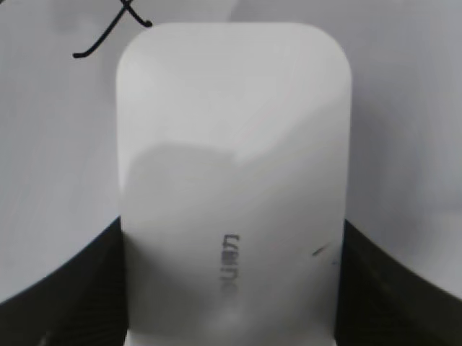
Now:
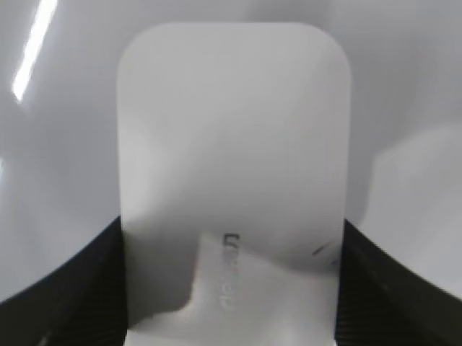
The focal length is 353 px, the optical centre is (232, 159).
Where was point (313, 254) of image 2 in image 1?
moved
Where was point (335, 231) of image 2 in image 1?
moved
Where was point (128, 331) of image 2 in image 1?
moved
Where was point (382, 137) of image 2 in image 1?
out of view
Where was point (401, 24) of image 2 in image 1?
out of view
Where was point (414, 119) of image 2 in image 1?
out of view
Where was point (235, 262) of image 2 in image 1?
moved
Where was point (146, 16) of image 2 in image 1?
[409, 43]
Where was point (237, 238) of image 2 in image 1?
moved
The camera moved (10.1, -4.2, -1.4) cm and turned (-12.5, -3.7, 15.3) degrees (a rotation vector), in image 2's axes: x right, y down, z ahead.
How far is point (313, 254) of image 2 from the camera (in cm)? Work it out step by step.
Match in image 1: it moved, so can't triangulate
Depth ≈ 9.6 cm
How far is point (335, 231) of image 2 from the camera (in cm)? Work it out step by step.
Match in image 1: it moved, so can't triangulate
Depth ≈ 9.6 cm
